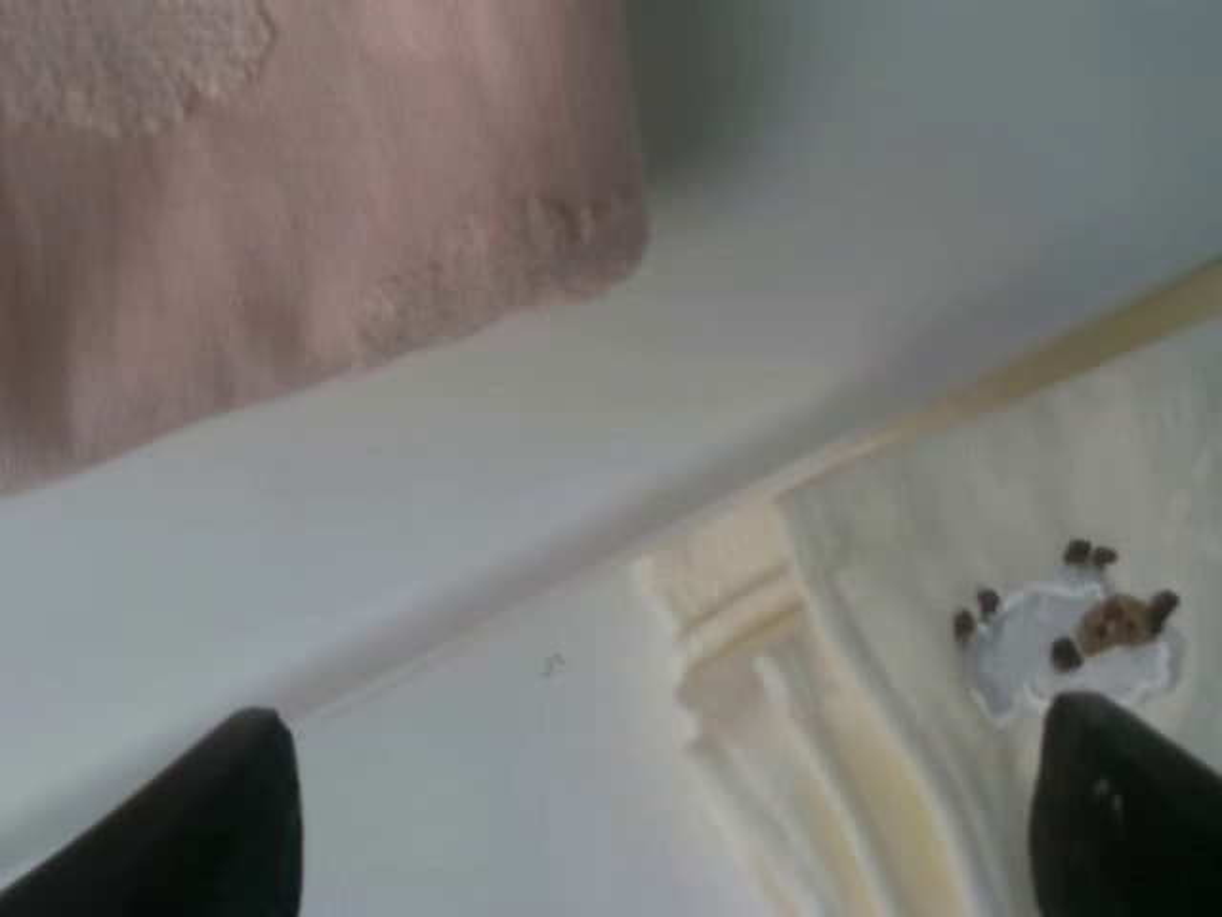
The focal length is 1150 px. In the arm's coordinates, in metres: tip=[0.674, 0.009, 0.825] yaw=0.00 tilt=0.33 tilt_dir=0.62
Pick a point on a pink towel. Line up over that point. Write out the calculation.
Pink towel: pixel (264, 199)
Where the gripper would land: (509, 539)
Gap right in the image: about -0.036 m
Gap up in the image: about 0.057 m
Image right, in the arm's axes = (cos(yaw), sin(yaw)) = (cos(0.00), sin(0.00)) = (1.000, 0.000)
Image up, in the arm's axes = (-sin(yaw), cos(yaw)) = (0.000, 1.000)
Move = gap right * image right + gap up * image up = -0.036 * (1.000, 0.000) + 0.057 * (0.000, 1.000) = (-0.036, 0.057) m
Target = tip + move = (0.674, 0.009) + (-0.036, 0.057) = (0.638, 0.066) m
Distance to move = sqrt((-0.036)^2 + 0.057^2) = 0.067 m
Already lined up (within 0.02 m)? 0.067 >= 0.02, so no
